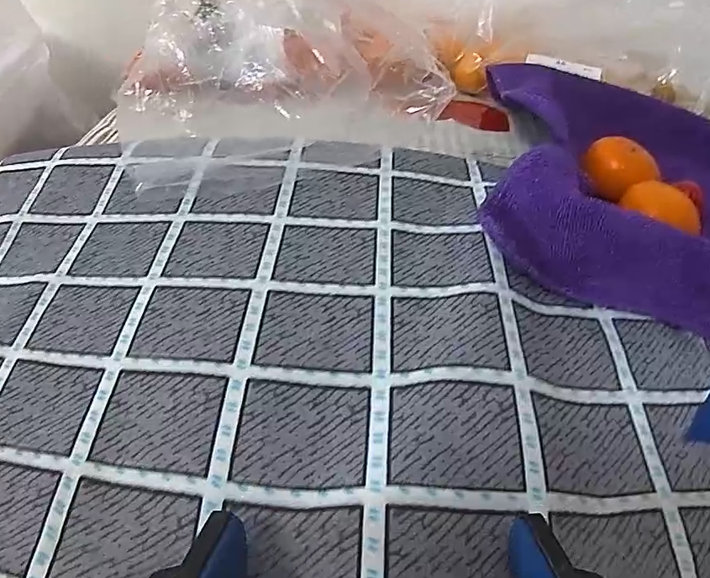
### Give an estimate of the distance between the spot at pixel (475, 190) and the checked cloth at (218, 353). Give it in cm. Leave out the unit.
13.8

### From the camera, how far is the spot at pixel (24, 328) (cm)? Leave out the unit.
15.9

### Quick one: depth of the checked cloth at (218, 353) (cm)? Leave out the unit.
15.5

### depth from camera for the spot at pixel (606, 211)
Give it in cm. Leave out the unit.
16.4

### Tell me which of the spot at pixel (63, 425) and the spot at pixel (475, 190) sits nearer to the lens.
spot at pixel (63, 425)

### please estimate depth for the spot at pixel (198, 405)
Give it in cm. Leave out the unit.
13.9

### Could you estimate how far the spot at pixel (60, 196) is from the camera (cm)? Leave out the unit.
21.6

